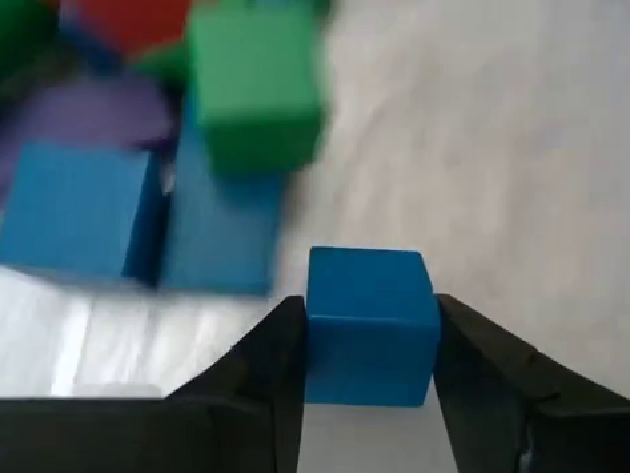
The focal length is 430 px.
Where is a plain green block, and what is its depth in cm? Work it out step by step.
Position in the image: (253, 45)
Endpoints: (197, 92), (320, 81)
Apparent span = √((320 − 197)² + (92 − 81)²) = 123 px
True span ≈ 2.7 cm
Depth = focal length × true span / apparent span = 430 × 2.7 / 123 = 9.4 cm
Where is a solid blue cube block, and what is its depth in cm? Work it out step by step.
Position in the image: (227, 208)
Endpoints: (173, 190), (280, 202)
Apparent span = √((280 − 173)² + (202 − 190)²) = 108 px
True span ≈ 2.8 cm
Depth = focal length × true span / apparent span = 430 × 2.8 / 108 = 11.1 cm
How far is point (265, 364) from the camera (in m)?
0.071
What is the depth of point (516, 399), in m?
0.061
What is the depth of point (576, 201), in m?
0.151
